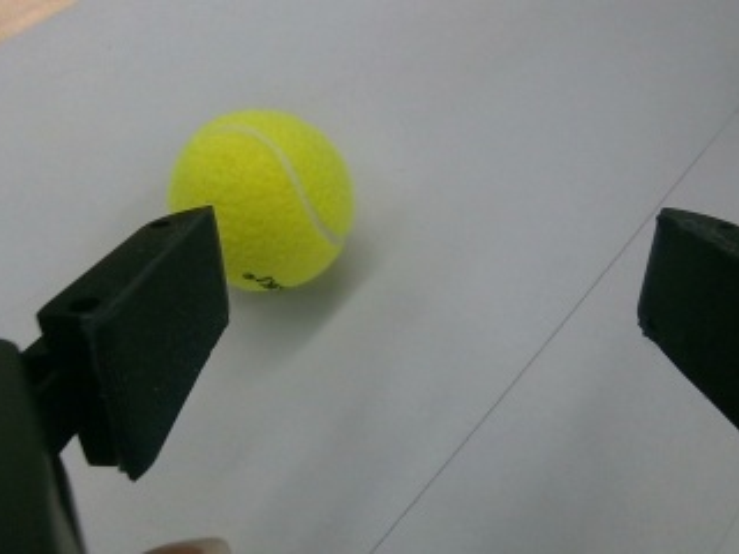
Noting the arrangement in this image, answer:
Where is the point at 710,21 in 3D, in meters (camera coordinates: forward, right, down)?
(0.286, 0.205, -0.154)

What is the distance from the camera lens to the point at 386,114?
0.25 metres

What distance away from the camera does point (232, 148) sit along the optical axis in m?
0.16

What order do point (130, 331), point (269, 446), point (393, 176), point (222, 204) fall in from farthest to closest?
point (393, 176) > point (269, 446) > point (222, 204) > point (130, 331)

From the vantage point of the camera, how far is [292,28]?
27.4 cm

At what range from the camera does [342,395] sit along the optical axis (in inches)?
7.61

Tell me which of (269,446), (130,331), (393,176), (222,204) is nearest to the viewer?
(130,331)

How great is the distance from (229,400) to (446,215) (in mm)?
120

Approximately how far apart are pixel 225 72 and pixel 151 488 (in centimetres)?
19.6

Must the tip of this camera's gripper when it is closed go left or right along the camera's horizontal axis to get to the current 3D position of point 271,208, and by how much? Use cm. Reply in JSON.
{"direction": "left", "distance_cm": 4.3}

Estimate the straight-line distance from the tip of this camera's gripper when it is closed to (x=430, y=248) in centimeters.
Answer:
11.4

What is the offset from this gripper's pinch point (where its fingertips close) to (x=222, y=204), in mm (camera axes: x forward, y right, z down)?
(55, -58, -18)

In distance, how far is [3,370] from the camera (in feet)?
0.21

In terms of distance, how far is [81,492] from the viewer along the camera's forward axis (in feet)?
0.58

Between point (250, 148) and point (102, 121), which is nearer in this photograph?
point (250, 148)

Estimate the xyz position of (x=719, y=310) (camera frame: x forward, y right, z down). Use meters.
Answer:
(0.077, 0.057, 0.005)

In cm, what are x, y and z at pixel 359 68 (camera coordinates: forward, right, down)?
(26.3, -0.5, -10.9)

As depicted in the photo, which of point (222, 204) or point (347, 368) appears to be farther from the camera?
point (347, 368)

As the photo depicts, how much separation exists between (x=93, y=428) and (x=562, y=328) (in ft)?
0.59

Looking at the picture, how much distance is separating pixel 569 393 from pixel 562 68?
178 mm

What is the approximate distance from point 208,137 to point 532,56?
190mm

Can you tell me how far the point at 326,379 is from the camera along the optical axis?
0.642 ft

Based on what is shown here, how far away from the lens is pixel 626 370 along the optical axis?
199mm

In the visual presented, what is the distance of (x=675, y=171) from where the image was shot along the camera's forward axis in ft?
0.79

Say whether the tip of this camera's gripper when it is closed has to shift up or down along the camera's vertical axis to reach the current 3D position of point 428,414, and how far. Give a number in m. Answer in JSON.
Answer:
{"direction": "down", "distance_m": 0.057}

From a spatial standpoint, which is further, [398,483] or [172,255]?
[398,483]

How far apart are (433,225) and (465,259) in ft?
0.07
